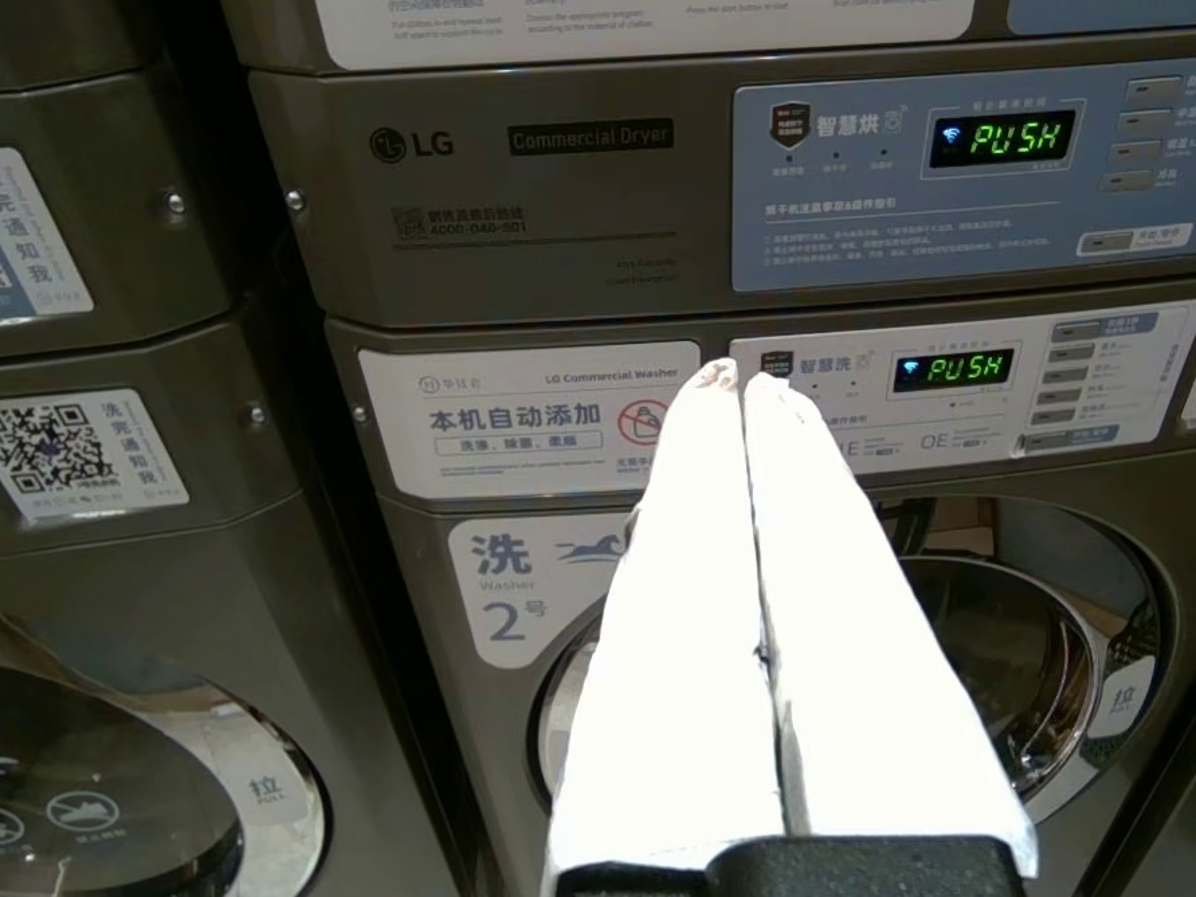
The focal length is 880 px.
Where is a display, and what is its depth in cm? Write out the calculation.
Position in the image: (1014, 137)
Opposite edges: (931, 143), (1071, 133)
Span in the image = sqrt((1071 - 931)^2 + (143 - 133)^2) = 140 px
True span: about 6.9 cm
Distance from the camera = focal length * true span / span in the image = 880 * 6.9 / 140 = 43.4 cm
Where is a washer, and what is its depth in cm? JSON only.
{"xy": [101, 721], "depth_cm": 66.2}
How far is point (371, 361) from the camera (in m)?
0.48
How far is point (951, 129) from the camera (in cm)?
41.6
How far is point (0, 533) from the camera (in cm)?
52.5
